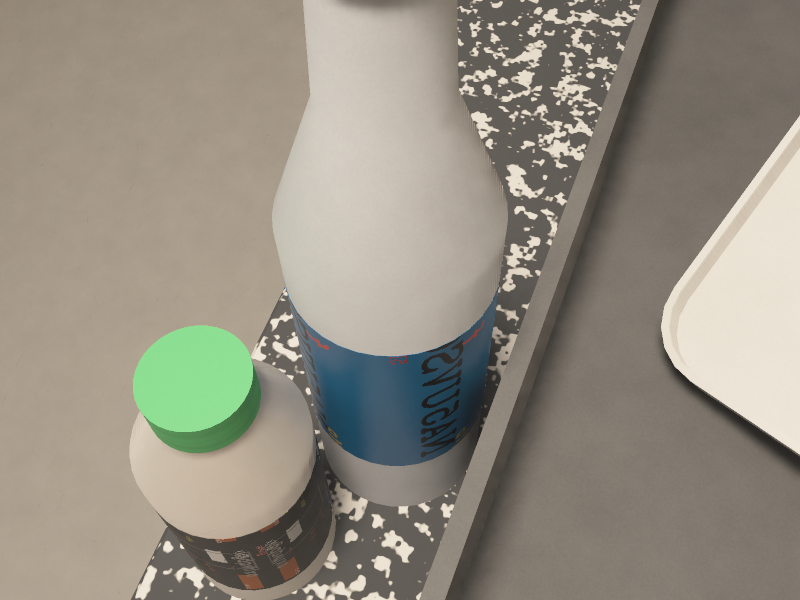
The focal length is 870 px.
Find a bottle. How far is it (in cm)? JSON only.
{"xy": [231, 463], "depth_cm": 22.6}
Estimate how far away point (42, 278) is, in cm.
148.3
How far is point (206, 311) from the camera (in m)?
1.441
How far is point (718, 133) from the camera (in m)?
0.413
